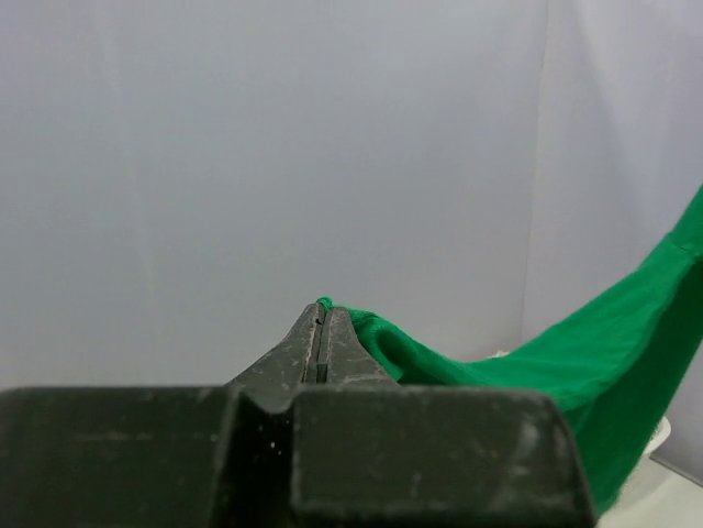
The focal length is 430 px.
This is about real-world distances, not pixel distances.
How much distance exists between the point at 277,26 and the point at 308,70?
0.076m

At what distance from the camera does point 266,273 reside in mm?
722

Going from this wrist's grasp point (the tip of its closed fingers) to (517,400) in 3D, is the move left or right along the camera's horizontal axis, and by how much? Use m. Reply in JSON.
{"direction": "right", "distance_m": 0.019}

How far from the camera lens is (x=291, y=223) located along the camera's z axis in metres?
0.726

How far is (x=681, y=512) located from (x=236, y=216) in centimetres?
85.3

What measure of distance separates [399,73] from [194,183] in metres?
0.406

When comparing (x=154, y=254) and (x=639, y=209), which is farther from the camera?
(x=639, y=209)

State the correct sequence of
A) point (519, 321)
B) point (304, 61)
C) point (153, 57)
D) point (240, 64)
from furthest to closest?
point (519, 321)
point (304, 61)
point (240, 64)
point (153, 57)

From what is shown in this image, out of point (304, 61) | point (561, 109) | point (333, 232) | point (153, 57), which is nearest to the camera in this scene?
point (153, 57)

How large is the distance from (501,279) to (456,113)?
0.398 meters

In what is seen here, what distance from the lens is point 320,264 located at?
770 mm

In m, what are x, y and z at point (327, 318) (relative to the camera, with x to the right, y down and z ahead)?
(-0.005, 0.015, 0.131)

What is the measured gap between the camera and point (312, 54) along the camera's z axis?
2.222 feet

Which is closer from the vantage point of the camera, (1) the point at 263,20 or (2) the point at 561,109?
(1) the point at 263,20

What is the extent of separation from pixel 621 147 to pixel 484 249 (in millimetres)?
318

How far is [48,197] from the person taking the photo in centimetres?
54.6

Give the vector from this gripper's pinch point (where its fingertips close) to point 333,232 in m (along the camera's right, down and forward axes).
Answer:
(-0.012, -0.080, 0.619)

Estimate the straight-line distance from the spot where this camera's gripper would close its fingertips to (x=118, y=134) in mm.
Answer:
548

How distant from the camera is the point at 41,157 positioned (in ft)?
1.747

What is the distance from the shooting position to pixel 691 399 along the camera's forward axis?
76.8 centimetres

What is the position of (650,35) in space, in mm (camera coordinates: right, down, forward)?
(522, -394, 724)

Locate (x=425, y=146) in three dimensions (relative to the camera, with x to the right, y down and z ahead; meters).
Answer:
(0.157, -0.231, 0.822)

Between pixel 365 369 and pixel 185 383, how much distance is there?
679mm

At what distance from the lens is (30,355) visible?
573 millimetres

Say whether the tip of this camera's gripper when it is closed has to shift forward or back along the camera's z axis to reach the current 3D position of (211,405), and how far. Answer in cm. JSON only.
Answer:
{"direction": "back", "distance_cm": 11.1}

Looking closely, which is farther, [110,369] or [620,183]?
[620,183]

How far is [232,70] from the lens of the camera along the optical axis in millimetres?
623
